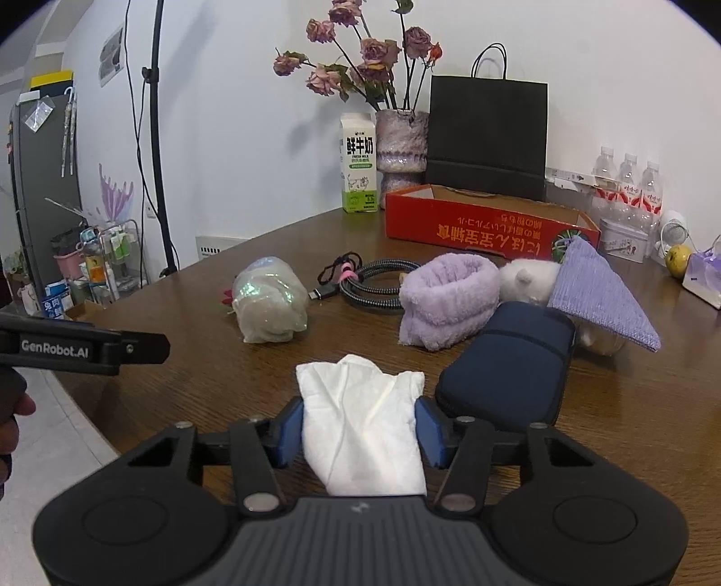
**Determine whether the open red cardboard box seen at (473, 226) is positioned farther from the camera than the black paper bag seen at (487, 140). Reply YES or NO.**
NO

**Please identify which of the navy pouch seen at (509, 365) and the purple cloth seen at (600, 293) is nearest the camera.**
the navy pouch

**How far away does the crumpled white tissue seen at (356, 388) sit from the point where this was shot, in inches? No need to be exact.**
6 inches

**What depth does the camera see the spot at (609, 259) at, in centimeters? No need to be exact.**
49 centimeters

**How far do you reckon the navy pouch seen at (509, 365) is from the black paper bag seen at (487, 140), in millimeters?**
576 millimeters

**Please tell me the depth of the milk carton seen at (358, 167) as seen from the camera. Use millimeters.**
673 millimeters

